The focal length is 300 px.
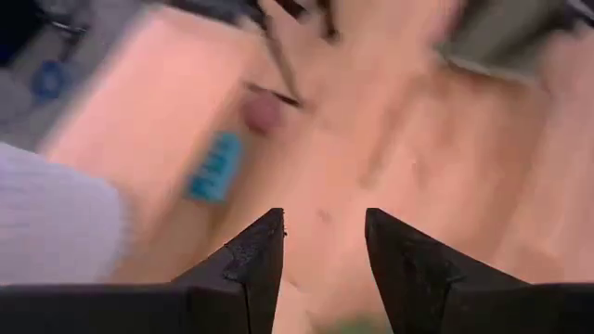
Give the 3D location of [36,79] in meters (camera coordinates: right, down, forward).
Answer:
(-1.594, -0.550, 1.801)

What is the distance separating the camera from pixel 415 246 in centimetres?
7.4

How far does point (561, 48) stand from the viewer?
0.42 m

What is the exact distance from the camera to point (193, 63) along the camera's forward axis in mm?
358

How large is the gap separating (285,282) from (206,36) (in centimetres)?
32.8

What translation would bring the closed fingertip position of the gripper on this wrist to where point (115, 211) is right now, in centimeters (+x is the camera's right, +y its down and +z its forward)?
(-19.2, 2.3, 18.5)

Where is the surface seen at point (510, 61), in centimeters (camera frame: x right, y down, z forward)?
(27.3, -14.0, 38.4)

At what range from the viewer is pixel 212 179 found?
17.24 inches

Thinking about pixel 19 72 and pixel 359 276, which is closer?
pixel 359 276

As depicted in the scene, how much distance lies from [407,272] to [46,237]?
0.972ft

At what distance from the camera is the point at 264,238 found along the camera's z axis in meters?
0.08

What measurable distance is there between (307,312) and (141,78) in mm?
357

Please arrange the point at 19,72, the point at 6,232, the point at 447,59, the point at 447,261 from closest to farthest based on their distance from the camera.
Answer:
the point at 447,261
the point at 6,232
the point at 447,59
the point at 19,72

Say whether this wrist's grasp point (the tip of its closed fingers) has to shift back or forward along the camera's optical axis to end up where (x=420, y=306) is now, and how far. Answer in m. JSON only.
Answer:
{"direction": "back", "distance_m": 0.041}

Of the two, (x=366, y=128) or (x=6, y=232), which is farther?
(x=366, y=128)

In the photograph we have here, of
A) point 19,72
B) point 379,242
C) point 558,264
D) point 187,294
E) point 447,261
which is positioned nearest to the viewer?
point 187,294

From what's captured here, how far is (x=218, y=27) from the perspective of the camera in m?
0.37

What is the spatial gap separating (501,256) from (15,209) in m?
0.48

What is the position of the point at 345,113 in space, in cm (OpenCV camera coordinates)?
(7.1, -8.6, 45.8)

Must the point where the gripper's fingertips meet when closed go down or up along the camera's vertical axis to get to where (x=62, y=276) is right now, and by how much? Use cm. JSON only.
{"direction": "down", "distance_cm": 7.2}

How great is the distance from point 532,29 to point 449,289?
366mm

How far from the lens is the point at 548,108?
398 mm

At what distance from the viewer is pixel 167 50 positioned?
0.38 m

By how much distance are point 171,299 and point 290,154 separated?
0.42 meters

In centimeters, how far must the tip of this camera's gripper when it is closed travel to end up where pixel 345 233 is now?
30.0

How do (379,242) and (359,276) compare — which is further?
(359,276)

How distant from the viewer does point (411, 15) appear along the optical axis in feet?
1.61
